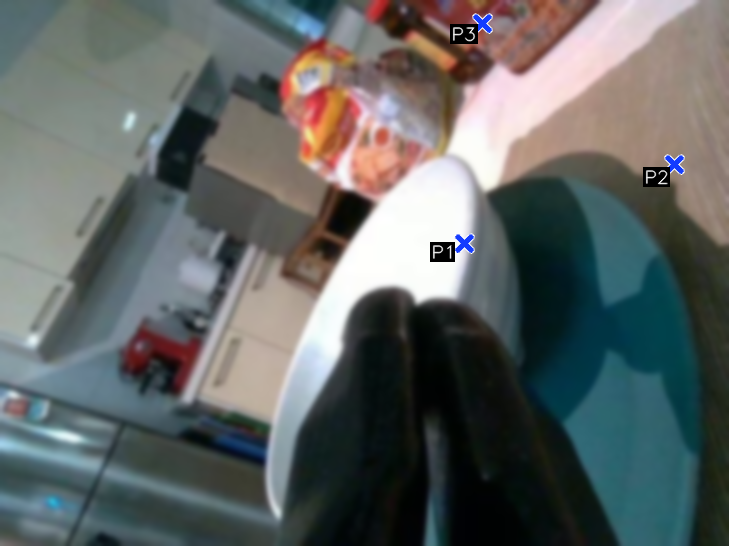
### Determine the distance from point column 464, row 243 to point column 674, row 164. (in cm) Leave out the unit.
8.6

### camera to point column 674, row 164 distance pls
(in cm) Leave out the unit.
17.3

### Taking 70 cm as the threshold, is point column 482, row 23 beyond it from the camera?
No.

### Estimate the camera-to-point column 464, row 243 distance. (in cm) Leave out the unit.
15.0

